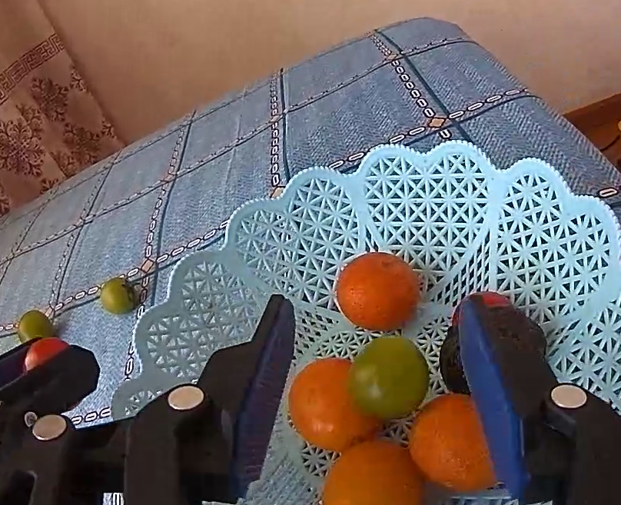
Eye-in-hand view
Prompt: I'd like the distance from the camera to the green tomato at pixel (388, 377). Roughly is fine.
Response: 16cm.

Prompt: Find the distance between the green tomato at pixel (388, 377) and the spot at (497, 207). Roughly is fine.
Response: 10cm.

Prompt: How far back from the lens is the basket at pixel (571, 225)? Roughly is fine.
Response: 17cm.

Prompt: From the camera's viewpoint, is the spot at (438, 466) closer in than the spot at (466, 264)? True or false?
Response: True.

Prompt: distance from the spot at (438, 466) to the oranges at pixel (375, 494)? Roughly is fine.
Response: 2cm.

Prompt: Please compute the straight-line distance between the basket at pixel (571, 225) and the spot at (281, 415). Roughly is fine.
Response: 16cm.

